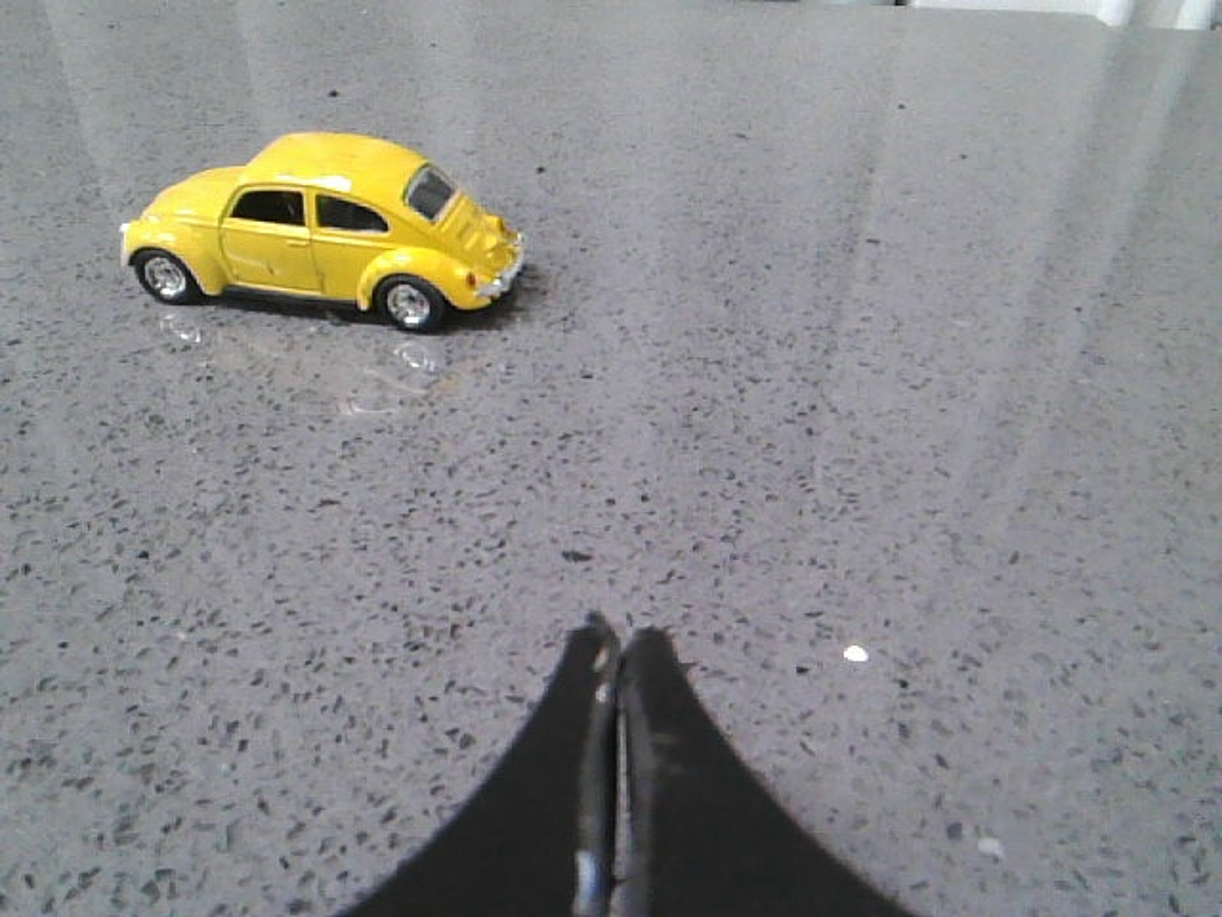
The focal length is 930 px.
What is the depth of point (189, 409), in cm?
22.6
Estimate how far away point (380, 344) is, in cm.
25.3
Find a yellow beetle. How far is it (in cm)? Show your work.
Position in the image: (350, 218)
Endpoints: (152, 206), (522, 248)
Span in pixels = √((522 − 152)² + (248 − 206)²) = 372 px
True span ≈ 10.1 cm
Depth = focal length × true span ÷ span in pixels = 930 × 10.1 ÷ 372 = 25.2 cm
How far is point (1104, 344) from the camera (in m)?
0.268
